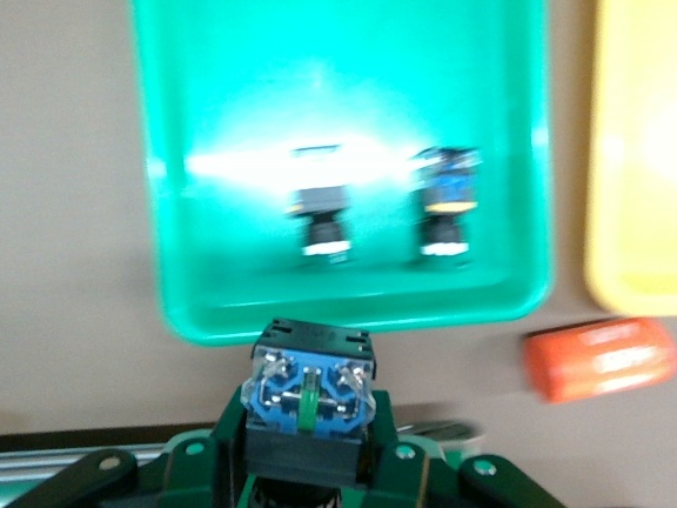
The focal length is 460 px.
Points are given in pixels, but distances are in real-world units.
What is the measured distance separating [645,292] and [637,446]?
0.414 feet

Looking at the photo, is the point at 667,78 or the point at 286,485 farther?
the point at 667,78

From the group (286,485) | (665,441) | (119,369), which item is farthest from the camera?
(665,441)

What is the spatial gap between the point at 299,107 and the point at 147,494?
0.811 feet

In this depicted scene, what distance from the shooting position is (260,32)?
293mm

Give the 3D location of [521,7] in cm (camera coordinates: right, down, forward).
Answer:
(11.8, -15.9, 28.7)

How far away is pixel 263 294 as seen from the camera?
1.020 feet

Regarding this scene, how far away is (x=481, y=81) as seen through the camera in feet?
1.003

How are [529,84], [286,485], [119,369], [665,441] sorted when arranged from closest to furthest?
[286,485], [529,84], [119,369], [665,441]

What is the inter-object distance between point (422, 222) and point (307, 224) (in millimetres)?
78

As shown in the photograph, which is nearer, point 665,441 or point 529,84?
point 529,84

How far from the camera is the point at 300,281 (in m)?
0.312

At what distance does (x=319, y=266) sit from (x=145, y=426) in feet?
0.537

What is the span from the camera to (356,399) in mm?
122

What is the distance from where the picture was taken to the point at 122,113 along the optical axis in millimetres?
293

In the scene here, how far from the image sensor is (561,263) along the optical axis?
32.4 centimetres

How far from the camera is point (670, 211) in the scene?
323 millimetres

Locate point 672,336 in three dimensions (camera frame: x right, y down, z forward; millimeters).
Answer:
(252, 62, 336)

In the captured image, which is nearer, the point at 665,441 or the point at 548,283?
the point at 548,283

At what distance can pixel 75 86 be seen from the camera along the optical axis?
290 mm

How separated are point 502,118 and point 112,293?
28.9 cm

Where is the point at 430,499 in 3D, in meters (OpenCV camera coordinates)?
(0.021, 0.056, 0.103)

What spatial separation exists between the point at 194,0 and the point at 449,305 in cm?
25.8
